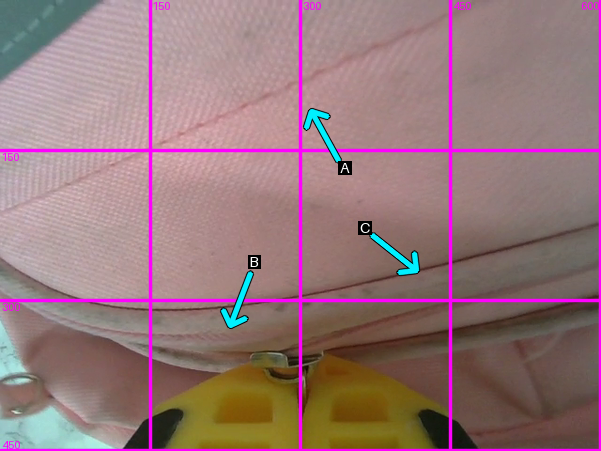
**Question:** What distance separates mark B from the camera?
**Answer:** 77 millimeters

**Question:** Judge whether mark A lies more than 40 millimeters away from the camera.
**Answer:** Yep

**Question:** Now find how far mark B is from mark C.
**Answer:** 40 millimeters

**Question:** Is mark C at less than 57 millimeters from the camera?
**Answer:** Nope

